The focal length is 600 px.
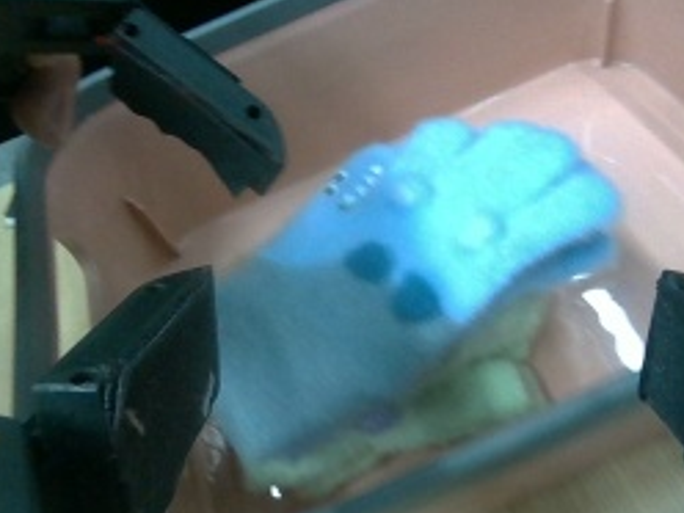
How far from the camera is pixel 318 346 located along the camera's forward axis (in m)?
0.156

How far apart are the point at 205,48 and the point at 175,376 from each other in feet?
0.646

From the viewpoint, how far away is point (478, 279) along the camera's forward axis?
0.524ft

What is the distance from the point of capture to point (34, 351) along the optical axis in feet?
0.546

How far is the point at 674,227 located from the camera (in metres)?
0.231

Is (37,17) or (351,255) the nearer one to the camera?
(37,17)

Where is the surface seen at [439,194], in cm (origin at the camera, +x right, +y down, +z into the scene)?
(2.9, -1.8, 17.7)

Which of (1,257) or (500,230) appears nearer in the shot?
(500,230)

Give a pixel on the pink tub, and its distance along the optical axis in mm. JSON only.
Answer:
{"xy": [668, 103], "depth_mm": 265}

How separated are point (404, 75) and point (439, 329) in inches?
6.05

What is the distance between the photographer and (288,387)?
5.88 inches

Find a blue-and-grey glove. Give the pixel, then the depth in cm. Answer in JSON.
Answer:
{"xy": [409, 293], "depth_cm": 16.2}

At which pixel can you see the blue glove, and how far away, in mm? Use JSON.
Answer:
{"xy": [478, 210], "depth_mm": 170}

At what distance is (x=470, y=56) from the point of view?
27.7cm

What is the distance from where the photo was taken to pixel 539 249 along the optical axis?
0.159 m

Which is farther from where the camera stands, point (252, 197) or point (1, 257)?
point (1, 257)

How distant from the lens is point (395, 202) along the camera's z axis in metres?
0.181

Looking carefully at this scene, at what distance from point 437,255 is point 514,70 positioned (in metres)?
0.163

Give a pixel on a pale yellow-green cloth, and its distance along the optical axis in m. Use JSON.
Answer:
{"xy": [437, 406], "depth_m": 0.173}

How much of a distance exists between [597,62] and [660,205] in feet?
0.302

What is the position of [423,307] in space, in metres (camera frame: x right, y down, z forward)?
(0.022, 0.014, 0.160)
